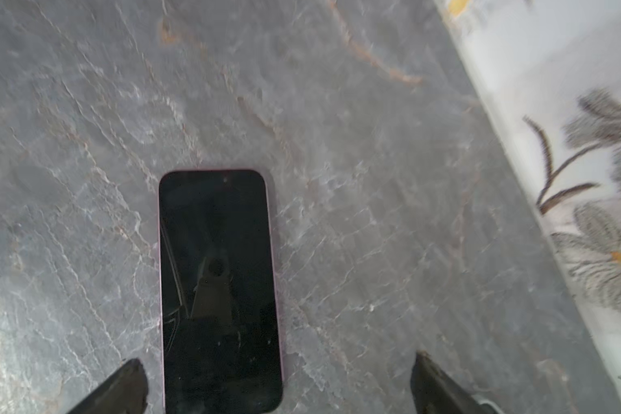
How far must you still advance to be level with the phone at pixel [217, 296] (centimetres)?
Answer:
7.4 cm
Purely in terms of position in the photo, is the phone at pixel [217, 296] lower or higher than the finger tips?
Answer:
higher
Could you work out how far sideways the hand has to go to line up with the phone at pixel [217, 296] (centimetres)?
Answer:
left by 3.5 cm
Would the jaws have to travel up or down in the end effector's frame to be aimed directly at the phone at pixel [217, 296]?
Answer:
down
